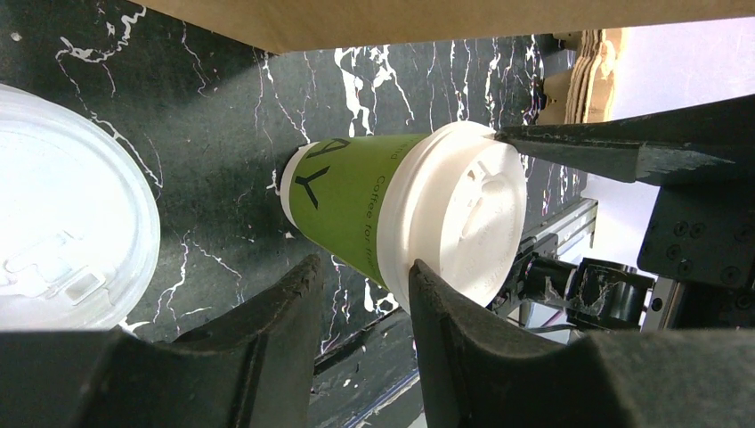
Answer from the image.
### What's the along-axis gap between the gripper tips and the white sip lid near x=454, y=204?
The gripper's remaining advance to be level with the white sip lid near x=454, y=204 is 1.5 cm.

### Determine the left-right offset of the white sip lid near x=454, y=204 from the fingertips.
The lateral move that lines the hand up with the white sip lid near x=454, y=204 is 3.4 cm right.

